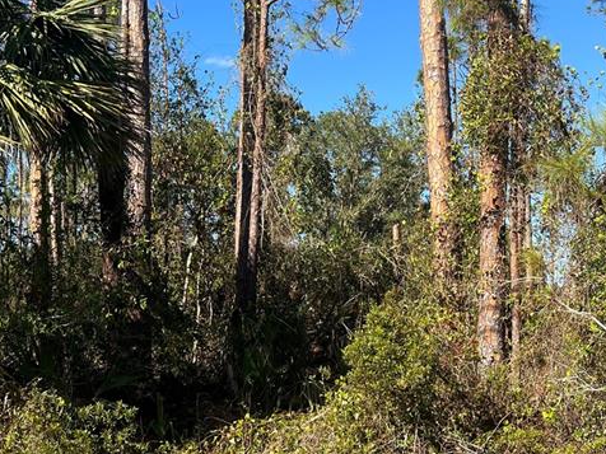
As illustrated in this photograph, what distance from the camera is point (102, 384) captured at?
9.59 m

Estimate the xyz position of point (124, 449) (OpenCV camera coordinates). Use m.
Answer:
(-1.62, 2.02, 8.01)

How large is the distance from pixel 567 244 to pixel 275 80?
7.05m

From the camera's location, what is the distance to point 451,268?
964 centimetres

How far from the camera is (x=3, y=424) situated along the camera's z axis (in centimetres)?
772

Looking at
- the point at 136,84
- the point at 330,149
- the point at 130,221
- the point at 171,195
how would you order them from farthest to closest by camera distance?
the point at 330,149, the point at 171,195, the point at 130,221, the point at 136,84

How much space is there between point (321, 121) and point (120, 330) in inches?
733

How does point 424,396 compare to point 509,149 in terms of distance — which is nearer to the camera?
point 424,396

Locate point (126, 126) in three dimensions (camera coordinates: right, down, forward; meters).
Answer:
(-1.67, -0.95, 8.67)

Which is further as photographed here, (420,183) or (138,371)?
(420,183)

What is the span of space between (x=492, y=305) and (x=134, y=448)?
3.85 meters

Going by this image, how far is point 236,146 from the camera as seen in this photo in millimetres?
14615

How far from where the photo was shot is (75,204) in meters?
11.9

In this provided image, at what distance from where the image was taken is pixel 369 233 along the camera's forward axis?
20292 mm

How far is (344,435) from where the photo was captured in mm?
7726

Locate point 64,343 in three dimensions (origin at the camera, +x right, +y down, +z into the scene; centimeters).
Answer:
(-257, 127, 967)

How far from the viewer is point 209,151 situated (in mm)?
14558

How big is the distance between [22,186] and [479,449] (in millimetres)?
6166

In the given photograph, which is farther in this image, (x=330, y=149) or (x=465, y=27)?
(x=330, y=149)

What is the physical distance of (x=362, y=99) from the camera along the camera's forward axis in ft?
92.0

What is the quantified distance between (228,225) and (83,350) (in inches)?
165

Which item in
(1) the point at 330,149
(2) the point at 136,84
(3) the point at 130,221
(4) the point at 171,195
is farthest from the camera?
(1) the point at 330,149

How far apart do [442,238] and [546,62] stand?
7.26ft
